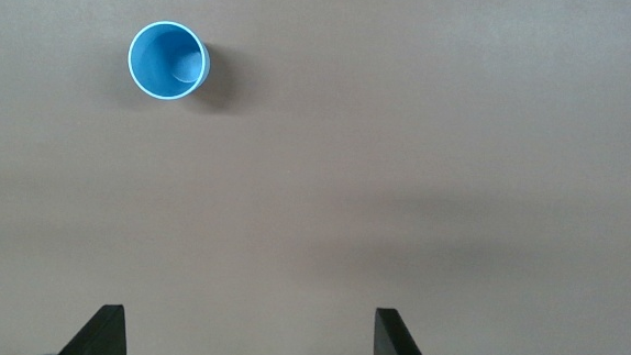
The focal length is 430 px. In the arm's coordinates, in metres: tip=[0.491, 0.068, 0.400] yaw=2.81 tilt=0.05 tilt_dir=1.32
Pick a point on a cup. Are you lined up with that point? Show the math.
Cup: at (167, 56)
Spot straight below the gripper: (269, 155)
Gap right in the image ≈ -0.122 m
Gap up in the image ≈ 0.127 m
Image right, in the arm's axes = (cos(yaw), sin(yaw)) = (cos(2.81), sin(2.81)) = (-0.946, 0.326)
Image up, in the arm's axes = (-sin(yaw), cos(yaw)) = (-0.326, -0.946)
Move = gap right · image right + gap up · image up = -0.122 · (-0.946, 0.326) + 0.127 · (-0.326, -0.946) = (0.074, -0.160) m
Goal = tip + move = (0.491, 0.068) + (0.074, -0.160) = (0.565, -0.092) m
Distance to move = √(0.074² + (-0.160)²) = 0.176 m
Lined up (within 0.02 m)? 0.176 ≥ 0.02, so no
